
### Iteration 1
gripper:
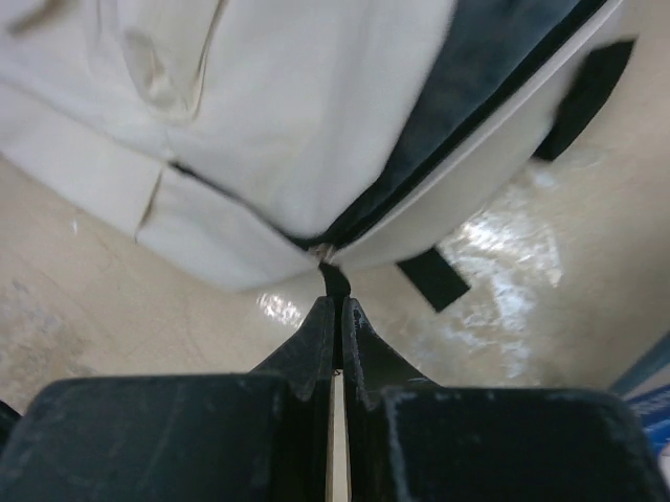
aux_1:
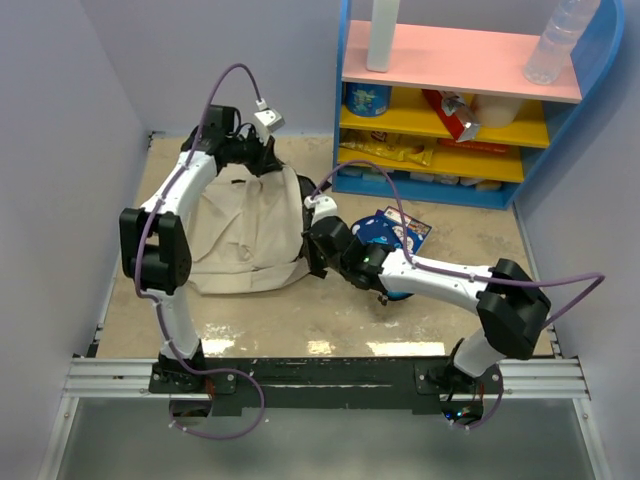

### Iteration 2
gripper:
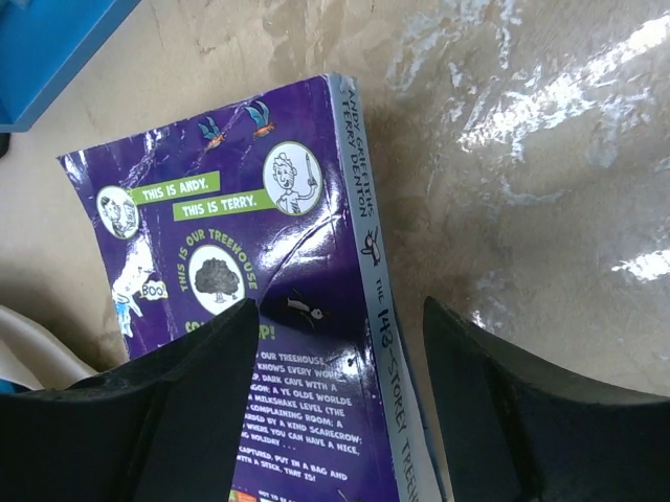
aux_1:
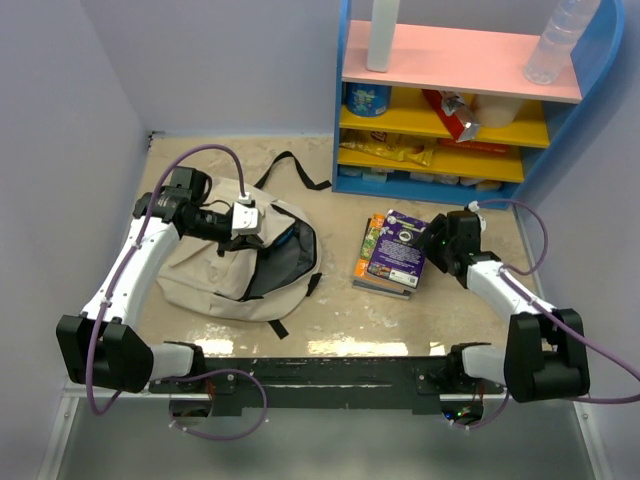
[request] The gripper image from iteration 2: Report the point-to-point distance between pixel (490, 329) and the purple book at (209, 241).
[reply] 0.122 metres.
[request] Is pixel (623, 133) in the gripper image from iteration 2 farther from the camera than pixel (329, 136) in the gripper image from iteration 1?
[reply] No.
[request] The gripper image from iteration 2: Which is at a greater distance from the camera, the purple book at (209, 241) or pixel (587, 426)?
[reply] The purple book at (209, 241).
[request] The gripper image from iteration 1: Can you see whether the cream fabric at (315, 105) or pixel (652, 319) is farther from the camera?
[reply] Pixel (652, 319).
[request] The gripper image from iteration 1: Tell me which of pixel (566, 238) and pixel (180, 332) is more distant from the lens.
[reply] Pixel (180, 332).
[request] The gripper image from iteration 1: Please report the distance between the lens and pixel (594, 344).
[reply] 0.223 metres.
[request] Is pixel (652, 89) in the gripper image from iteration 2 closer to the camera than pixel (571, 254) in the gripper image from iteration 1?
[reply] Yes.
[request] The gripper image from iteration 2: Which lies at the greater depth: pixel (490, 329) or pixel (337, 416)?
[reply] Pixel (490, 329).
